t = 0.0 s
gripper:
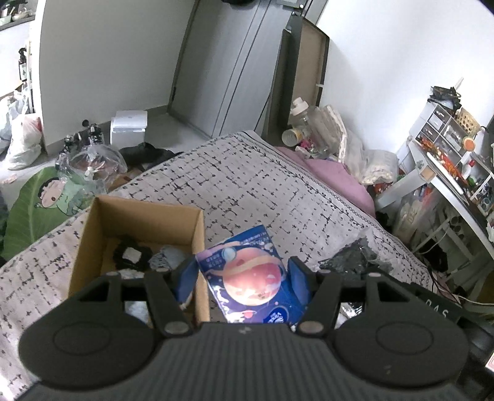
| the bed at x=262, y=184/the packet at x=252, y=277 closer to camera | the packet |
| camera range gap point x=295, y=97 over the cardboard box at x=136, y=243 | 41.9 cm |
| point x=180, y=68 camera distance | 130.5 cm |
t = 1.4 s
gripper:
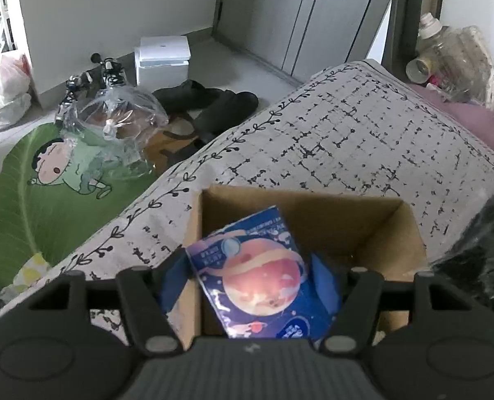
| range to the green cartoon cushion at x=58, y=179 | 79.2 cm |
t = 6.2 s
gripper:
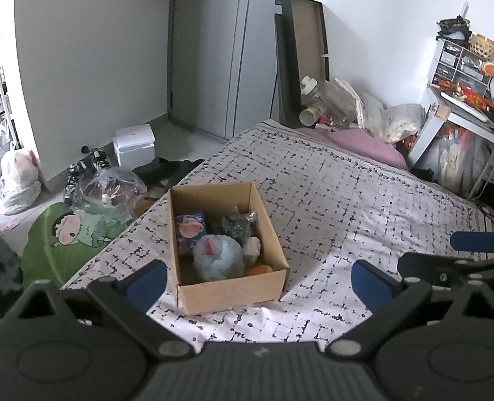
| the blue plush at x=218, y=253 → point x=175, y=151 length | 126.4 cm |
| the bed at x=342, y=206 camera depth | 64.6 cm |
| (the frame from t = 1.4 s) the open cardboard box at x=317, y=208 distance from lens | 21.0 cm |
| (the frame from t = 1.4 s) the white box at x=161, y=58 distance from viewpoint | 100.0 cm |
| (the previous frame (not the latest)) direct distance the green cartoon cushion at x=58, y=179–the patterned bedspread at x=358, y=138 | 82.5 cm |
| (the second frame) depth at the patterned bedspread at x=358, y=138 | 38.4 cm |
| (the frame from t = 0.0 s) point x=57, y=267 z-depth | 25.2 cm |
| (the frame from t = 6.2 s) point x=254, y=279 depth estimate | 38.5 cm |
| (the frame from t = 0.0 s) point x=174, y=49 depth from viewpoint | 117.9 cm |
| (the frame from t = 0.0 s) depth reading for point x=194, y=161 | 50.2 cm |
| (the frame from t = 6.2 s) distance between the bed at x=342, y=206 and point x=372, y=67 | 79.4 cm |
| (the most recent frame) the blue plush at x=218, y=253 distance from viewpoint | 45.3 cm |
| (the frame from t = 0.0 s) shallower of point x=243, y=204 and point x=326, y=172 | point x=243, y=204 |
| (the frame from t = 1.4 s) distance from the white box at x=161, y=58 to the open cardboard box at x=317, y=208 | 101.2 cm |
